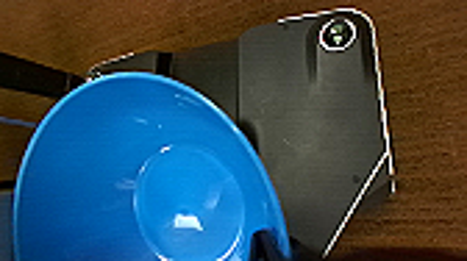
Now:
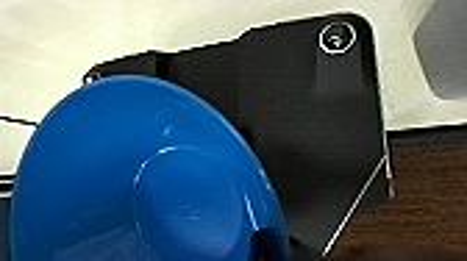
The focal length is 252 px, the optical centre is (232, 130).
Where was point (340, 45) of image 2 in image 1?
[340, 43]
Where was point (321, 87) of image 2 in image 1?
[321, 84]
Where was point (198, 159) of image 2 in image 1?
[199, 154]
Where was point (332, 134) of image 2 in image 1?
[332, 131]
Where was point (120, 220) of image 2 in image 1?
[122, 215]
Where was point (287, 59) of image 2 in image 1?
[288, 57]
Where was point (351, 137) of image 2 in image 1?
[352, 134]
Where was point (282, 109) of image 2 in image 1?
[282, 107]
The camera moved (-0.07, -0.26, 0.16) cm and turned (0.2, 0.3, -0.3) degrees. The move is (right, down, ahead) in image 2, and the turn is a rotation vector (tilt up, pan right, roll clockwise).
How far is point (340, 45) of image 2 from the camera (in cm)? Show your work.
Match in image 1: (340, 43)
Lens distortion: small
Without the rotation = (340, 43) rotated by (-0.2, -0.3, 0.3) degrees = (339, 45)
Shift in x = 339 - 340 = -1 px, too small to triangulate
Depth by eye ≈ 41.1 cm
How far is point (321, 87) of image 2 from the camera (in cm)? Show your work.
Match in image 1: (321, 84)
Lens distortion: small
Without the rotation = (321, 84) rotated by (-0.2, -0.3, 0.3) degrees = (320, 85)
Shift in y = 85 - 87 = -2 px, too small to triangulate
Depth by eye ≈ 41.4 cm
